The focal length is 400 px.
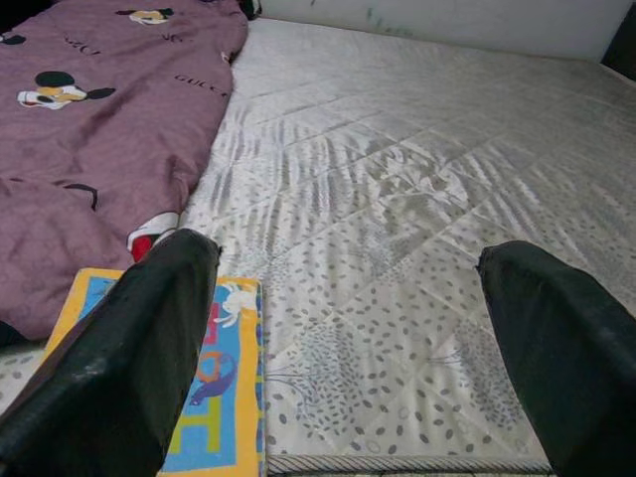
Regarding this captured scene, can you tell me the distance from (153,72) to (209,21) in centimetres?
38.9

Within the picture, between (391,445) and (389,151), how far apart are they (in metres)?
0.480

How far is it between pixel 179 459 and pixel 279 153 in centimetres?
44.7

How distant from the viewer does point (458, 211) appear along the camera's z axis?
0.563 metres

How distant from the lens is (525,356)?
0.083 m

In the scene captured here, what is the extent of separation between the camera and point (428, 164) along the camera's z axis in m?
0.660

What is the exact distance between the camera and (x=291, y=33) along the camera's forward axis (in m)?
1.169

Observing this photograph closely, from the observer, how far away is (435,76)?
1.051m

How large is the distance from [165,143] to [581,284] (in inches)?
20.98

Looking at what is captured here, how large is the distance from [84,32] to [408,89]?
71.2cm

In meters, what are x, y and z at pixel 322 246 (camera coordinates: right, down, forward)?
(0.004, 0.014, 0.465)

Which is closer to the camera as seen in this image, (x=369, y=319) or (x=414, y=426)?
(x=414, y=426)

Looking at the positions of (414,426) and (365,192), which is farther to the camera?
(365,192)

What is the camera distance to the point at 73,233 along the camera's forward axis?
1.229ft

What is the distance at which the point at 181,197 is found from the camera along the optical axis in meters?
0.476

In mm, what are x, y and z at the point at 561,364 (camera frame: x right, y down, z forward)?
(43, 23, 71)

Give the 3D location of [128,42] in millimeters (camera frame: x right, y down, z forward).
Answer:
(-399, -402, 840)

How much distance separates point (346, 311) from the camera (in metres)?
0.398

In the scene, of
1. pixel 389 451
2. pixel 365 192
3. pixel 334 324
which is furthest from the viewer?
pixel 365 192

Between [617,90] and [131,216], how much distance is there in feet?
4.501

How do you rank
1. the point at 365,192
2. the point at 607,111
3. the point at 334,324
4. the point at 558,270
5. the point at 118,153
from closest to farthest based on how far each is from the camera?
the point at 558,270
the point at 334,324
the point at 118,153
the point at 365,192
the point at 607,111

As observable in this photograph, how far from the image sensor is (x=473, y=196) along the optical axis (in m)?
0.601

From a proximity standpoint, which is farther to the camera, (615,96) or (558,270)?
(615,96)
